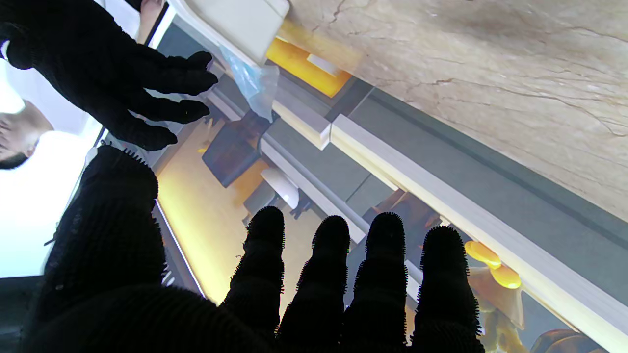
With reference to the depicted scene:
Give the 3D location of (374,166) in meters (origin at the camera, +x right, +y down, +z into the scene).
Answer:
(0.134, -0.038, 0.539)

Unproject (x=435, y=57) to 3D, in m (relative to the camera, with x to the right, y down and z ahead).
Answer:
(0.155, -0.155, 0.322)

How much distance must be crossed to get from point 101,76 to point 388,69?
40.1cm

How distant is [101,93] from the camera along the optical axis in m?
0.239

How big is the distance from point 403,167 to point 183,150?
693mm

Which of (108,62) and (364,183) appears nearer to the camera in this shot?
(108,62)

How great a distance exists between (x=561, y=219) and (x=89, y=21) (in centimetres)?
60.7

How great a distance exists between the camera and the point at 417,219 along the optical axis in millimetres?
470

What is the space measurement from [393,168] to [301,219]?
0.719 feet

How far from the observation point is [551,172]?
375 mm

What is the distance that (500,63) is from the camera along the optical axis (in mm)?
255

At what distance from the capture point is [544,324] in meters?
0.354

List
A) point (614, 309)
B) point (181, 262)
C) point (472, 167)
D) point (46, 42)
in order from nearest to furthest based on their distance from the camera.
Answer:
point (46, 42)
point (614, 309)
point (472, 167)
point (181, 262)

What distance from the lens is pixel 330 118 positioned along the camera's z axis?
62.1 cm

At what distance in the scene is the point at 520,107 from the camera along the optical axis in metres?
0.293

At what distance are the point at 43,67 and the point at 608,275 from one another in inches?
26.00

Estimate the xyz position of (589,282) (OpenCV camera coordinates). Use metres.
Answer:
(0.373, 0.128, 0.347)

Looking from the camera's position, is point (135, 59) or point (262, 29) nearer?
point (135, 59)

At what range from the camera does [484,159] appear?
1.468 ft

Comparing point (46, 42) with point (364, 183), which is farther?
point (364, 183)

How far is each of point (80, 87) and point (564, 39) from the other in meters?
0.382

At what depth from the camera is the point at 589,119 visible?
23.8 cm

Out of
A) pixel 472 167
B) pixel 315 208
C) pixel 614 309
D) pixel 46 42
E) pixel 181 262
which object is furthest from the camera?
pixel 181 262
